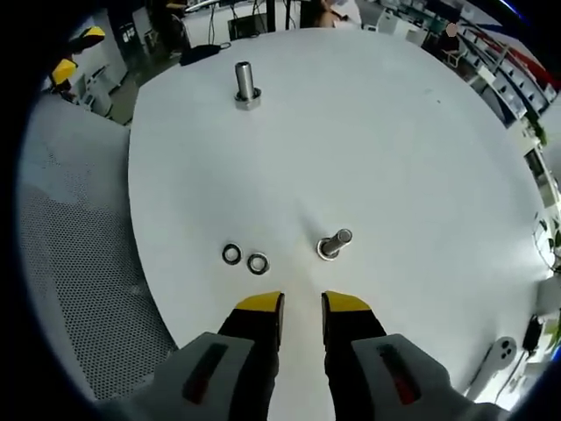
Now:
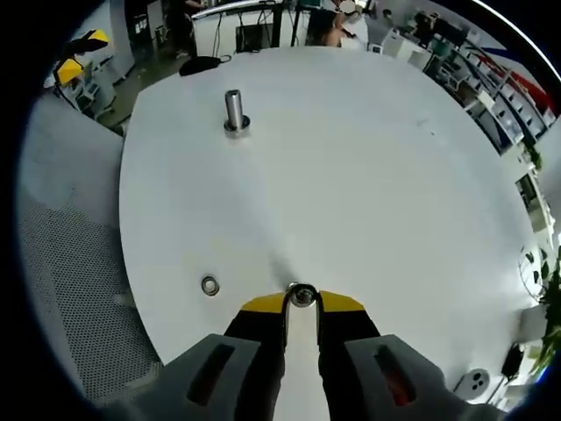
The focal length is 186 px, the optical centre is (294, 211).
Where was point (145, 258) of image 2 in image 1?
[158, 236]
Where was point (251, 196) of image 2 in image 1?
[268, 160]
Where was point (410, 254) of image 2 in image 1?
[433, 214]
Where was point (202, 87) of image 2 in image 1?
[205, 71]
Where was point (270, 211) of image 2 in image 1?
[290, 173]
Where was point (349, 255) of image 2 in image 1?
[375, 213]
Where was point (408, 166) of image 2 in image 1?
[419, 131]
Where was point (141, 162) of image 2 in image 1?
[149, 144]
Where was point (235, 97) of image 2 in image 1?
[245, 68]
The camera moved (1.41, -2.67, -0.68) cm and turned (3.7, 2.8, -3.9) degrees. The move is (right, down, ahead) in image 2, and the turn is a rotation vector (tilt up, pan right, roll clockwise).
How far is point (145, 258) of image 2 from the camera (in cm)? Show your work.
Same point in image 1: (158, 236)
Lens distortion: too large to triangulate
Estimated depth ≈ 15.4 cm
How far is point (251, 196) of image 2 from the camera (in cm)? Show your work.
Same point in image 1: (268, 160)
Lens distortion: small
With the camera's turn undone = (268, 160) rotated by (-3.7, -2.8, 3.9) degrees = (262, 170)
Disparity in y = 170 - 196 = -26 px
Pixels from centre = 170 - 211 = -41 px
Depth = (focal length × move down - pixels from centre × move ahead) / disparity = (186 × (-2.67) - (-41) × (-0.68)) / (-26) = (-496.62 - 27.88) / (-26) = -524.5 / (-26) = 20.2 cm
